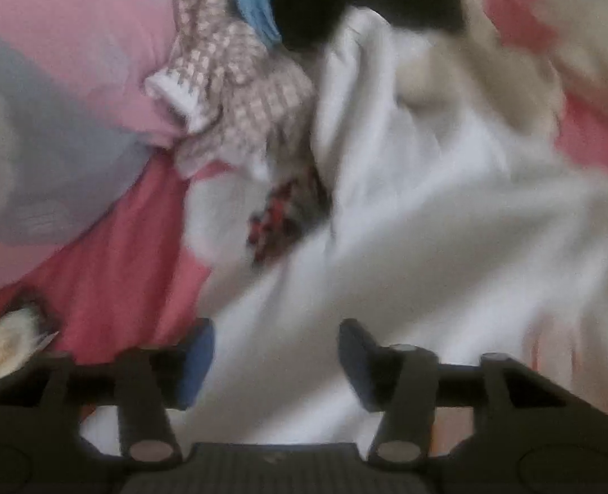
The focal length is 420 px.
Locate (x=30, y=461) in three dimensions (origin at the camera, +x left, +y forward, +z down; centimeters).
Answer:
(3.9, 4.6, 3.1)

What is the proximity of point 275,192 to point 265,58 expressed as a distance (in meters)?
0.122

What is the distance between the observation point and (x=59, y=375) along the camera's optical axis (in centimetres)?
7.4

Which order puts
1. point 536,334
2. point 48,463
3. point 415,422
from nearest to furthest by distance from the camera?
point 48,463, point 415,422, point 536,334

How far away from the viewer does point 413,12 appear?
35.7cm

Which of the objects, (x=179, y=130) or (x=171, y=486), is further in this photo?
(x=179, y=130)

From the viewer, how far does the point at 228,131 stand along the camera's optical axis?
339mm

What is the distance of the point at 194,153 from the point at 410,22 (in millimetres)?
245

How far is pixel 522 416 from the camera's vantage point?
63 millimetres

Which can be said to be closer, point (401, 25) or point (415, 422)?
point (415, 422)

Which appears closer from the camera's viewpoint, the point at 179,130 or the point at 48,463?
the point at 48,463

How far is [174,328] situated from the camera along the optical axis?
1.125 feet

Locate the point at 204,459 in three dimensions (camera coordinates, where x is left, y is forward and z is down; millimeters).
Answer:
(15, 56, 32)

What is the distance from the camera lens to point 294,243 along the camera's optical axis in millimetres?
349

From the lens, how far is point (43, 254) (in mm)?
333

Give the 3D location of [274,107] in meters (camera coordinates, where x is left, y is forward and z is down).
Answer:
(0.023, 0.333, -0.115)

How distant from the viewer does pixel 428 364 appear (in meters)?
0.091

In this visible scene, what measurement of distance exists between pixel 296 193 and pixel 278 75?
10.4cm

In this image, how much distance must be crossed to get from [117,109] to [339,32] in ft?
0.662

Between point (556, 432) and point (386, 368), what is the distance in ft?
0.153

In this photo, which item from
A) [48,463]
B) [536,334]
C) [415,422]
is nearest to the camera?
[48,463]

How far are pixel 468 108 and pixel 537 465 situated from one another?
0.385 m

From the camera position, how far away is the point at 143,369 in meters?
0.085
